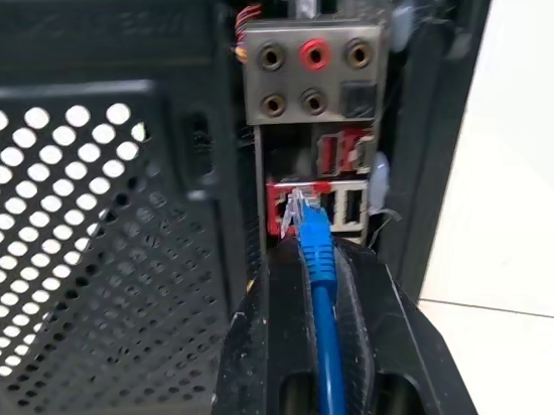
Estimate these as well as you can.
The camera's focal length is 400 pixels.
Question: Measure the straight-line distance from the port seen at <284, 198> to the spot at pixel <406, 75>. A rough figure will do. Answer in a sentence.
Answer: The real-world distance between the port seen at <284, 198> and the spot at pixel <406, 75> is approximately 51 mm.

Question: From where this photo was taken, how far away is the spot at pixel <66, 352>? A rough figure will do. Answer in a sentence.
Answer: Seen from the camera, the spot at pixel <66, 352> lies at a depth of 152 mm.

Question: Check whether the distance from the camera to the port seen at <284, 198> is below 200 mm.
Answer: yep

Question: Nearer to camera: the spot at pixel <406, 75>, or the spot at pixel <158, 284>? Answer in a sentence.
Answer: When the spot at pixel <406, 75> and the spot at pixel <158, 284> are compared by distance to the camera, the closer is the spot at pixel <406, 75>.

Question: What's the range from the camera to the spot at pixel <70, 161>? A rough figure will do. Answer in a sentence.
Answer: The distance from the camera to the spot at pixel <70, 161> is 111 mm.

